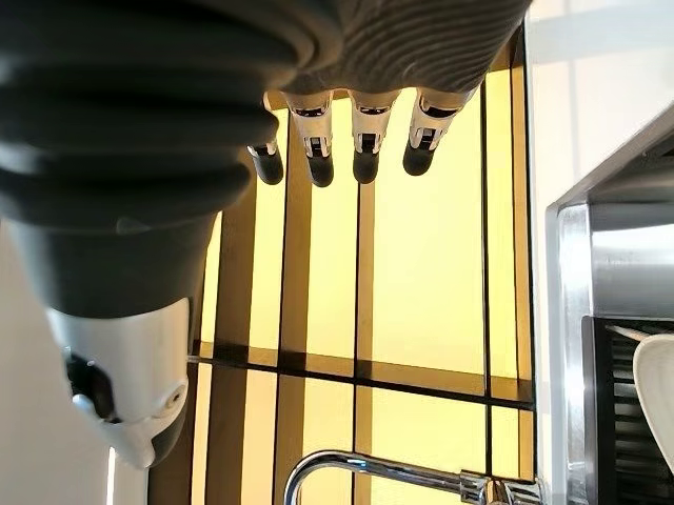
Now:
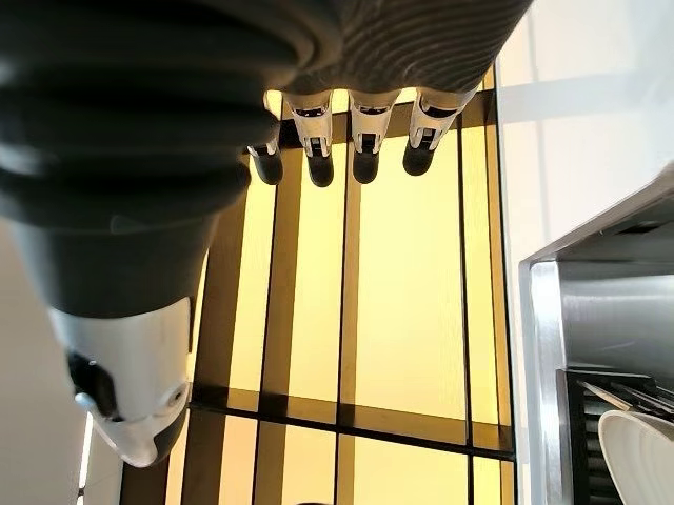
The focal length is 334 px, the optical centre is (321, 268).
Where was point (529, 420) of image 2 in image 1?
[551, 370]
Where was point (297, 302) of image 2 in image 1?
[313, 260]
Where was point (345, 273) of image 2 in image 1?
[362, 229]
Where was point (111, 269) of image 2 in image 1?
on the gripper
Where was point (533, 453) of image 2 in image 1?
[554, 401]
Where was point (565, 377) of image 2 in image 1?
[592, 323]
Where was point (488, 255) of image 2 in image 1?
[513, 206]
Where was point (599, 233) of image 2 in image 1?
[642, 160]
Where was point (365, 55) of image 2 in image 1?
on the gripper
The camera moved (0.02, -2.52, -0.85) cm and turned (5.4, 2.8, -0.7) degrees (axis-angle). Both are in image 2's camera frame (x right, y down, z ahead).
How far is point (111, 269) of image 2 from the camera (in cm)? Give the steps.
In image 1: it moves with the camera, so can't triangulate
Depth by eye ≈ 5.5 cm
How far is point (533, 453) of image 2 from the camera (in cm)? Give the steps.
In image 1: (554, 401)
Lens distortion: small
Corrected for the turn = (554, 401) rotated by (-5.4, -2.8, 0.7) degrees = (538, 437)
Shift in y = 437 − 453 = -16 px
Pixels from centre = 437 − 268 = 169 px
Depth = (focal length × move down − pixels from centre × move ahead) / shift = (334 × (-2.52) − 169 × (-0.85)) / (-16) = (-841.68 − (-143.65)) / (-16) = -698.03 / (-16) = 43.6 cm
